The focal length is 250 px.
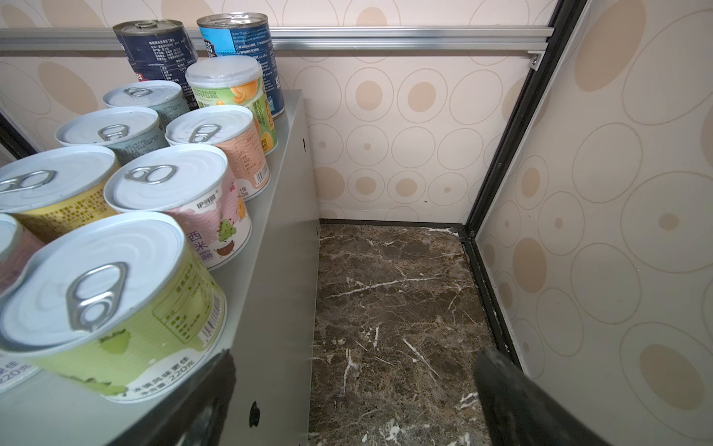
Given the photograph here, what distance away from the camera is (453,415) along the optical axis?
41.6cm

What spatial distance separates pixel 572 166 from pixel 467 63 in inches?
10.09

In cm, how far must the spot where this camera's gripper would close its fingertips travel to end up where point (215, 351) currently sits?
10.5

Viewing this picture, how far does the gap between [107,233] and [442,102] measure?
56.5 cm

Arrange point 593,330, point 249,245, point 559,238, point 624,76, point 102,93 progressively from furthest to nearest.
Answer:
1. point 102,93
2. point 559,238
3. point 593,330
4. point 624,76
5. point 249,245

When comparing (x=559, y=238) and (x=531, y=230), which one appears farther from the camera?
(x=531, y=230)

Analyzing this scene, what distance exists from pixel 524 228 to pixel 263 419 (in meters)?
0.563

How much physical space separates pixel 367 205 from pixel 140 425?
0.683m

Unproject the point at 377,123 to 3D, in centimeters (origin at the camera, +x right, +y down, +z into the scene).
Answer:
(4.9, -21.2, 57.1)

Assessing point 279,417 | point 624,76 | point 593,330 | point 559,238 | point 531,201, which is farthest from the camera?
point 531,201

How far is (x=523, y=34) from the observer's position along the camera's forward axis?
16.69 inches

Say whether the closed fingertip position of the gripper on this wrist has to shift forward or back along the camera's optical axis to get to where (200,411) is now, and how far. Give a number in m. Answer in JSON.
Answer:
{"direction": "back", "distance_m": 0.019}

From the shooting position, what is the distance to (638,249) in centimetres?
30.9

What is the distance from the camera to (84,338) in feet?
0.313

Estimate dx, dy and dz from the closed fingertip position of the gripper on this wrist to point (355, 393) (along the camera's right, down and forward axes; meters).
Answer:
(-0.001, 0.230, 0.342)

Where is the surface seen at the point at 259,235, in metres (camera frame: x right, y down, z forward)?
(-0.084, 0.010, 0.215)

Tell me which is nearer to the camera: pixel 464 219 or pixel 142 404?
pixel 142 404

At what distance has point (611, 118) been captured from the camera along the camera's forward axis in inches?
13.72

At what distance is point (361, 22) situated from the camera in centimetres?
44.4

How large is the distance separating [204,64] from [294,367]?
34.1cm

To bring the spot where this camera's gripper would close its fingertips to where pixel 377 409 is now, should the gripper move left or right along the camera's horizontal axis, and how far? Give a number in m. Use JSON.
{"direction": "right", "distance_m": 0.036}

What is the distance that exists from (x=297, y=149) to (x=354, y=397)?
0.407m

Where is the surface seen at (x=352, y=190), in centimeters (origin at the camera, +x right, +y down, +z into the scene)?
(-1.3, -8.3, 70.1)

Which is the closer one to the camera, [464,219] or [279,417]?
[279,417]

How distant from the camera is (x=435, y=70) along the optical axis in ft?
1.613

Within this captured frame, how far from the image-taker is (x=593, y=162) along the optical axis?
0.373m

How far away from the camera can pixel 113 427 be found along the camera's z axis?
4.95 inches
